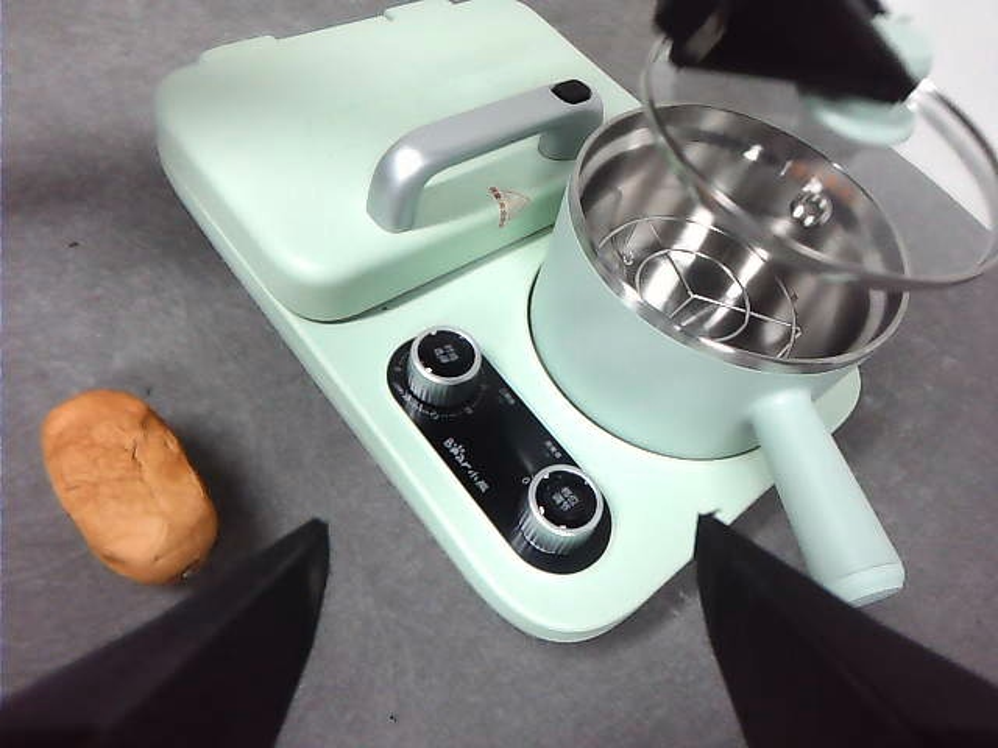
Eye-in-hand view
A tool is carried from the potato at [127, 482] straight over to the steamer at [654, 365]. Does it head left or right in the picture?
right
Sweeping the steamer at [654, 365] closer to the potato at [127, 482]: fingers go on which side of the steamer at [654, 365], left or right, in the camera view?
right
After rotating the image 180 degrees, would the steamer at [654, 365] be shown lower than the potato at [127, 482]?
yes
